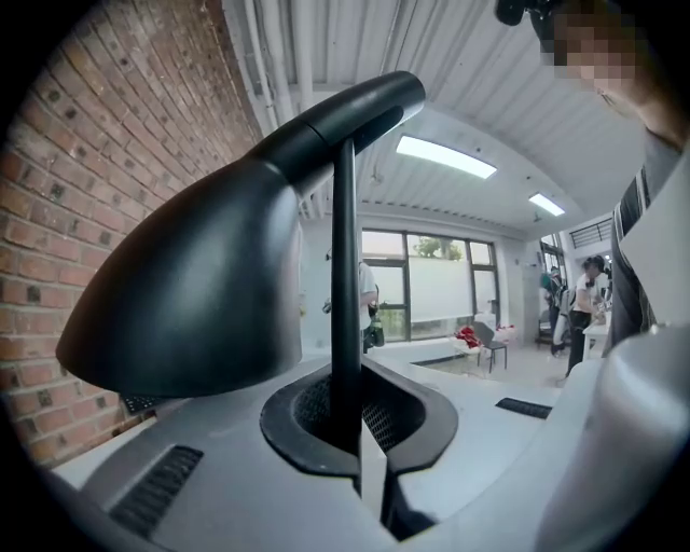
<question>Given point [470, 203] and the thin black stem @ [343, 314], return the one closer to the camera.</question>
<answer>thin black stem @ [343, 314]</answer>
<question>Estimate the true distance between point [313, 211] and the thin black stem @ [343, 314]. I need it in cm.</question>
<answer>250</answer>
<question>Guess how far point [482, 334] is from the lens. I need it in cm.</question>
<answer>193</answer>
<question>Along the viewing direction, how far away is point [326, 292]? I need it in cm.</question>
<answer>242</answer>
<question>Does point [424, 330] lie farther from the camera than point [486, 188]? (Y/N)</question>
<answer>Y.</answer>
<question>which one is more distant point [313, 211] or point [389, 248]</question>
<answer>point [389, 248]</answer>
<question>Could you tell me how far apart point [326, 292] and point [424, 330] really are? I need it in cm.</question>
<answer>204</answer>
